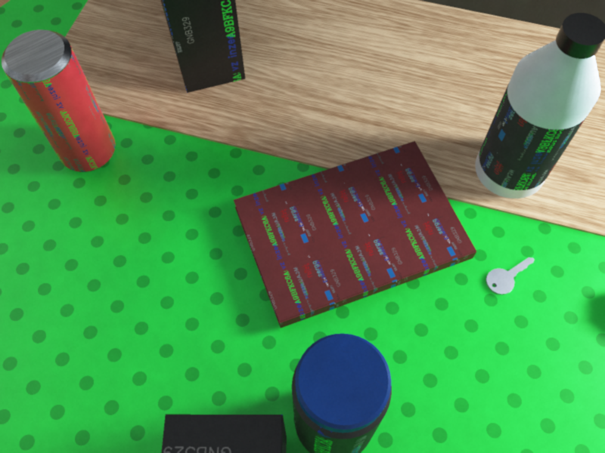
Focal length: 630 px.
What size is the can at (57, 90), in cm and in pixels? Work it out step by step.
Physical size ≈ 13.5 cm
Endpoints: (22, 34), (104, 164)
Size in the image = √((104 − 22)² + (164 − 34)²) = 154 px
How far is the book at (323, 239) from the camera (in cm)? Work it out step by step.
Physical size ≈ 17.7 cm
Endpoints: (256, 264), (445, 195)
Size in the image = √((445 − 256)² + (264 − 195)²) = 201 px
Depth = focal length × physical size ÷ size in the image = 630 × 17.7 ÷ 201 = 55.5 cm
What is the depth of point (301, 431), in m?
0.419
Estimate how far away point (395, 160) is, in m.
0.570
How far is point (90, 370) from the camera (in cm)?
50.0
